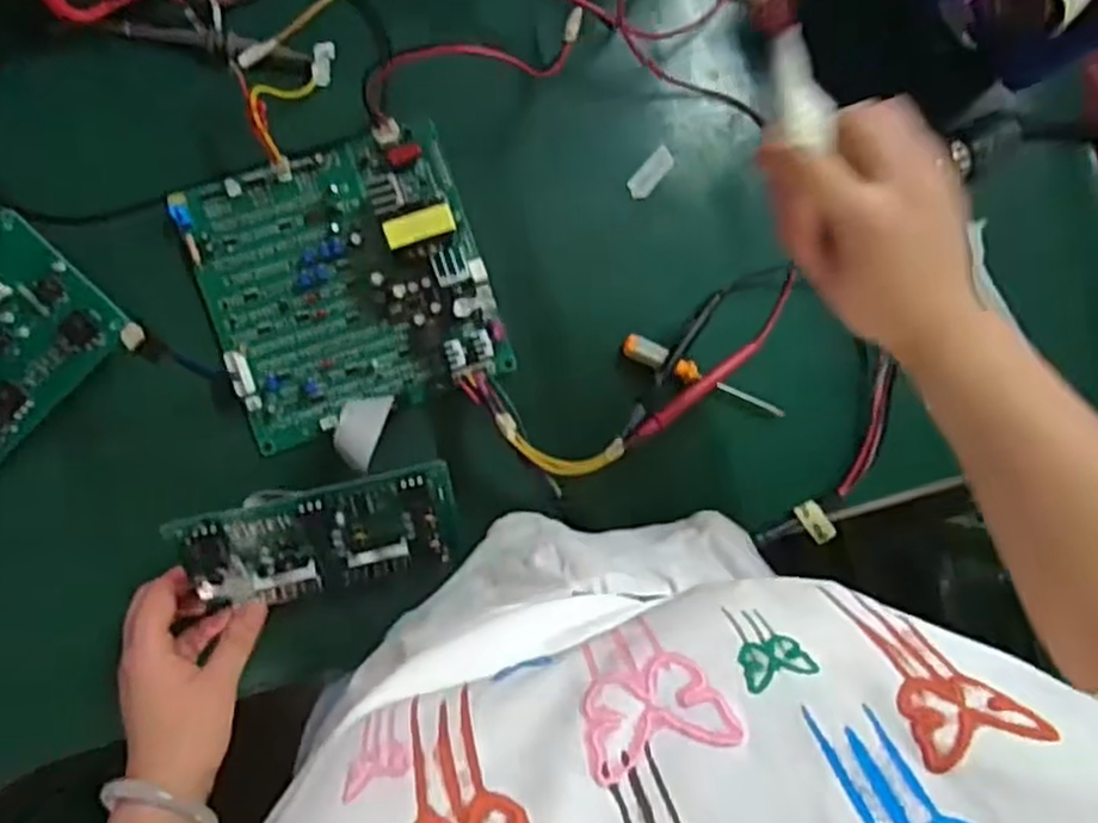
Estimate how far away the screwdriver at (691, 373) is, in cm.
59.2
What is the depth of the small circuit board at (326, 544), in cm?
52.6
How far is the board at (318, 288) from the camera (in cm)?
54.0
